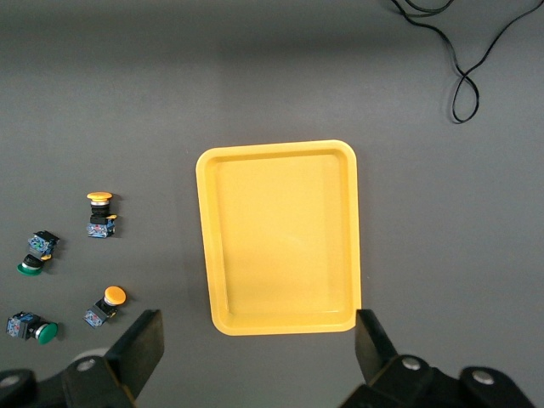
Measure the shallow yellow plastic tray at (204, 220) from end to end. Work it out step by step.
Physical span ≈ 33.5 cm
Edge pixels: (274, 144), (286, 333)
Apparent span = √((286 - 274)² + (333 - 144)²) = 189 px
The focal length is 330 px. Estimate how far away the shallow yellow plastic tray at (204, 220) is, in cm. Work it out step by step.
Distance = focal length × physical span / apparent span = 330 × 33.5 / 189 = 58.5 cm
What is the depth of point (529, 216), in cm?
55.8
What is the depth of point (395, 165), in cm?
55.8
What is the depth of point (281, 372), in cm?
63.1
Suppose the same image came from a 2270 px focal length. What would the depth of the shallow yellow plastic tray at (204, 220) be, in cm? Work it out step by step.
Distance = focal length × physical span / apparent span = 2270 × 33.5 / 189 = 402.4 cm
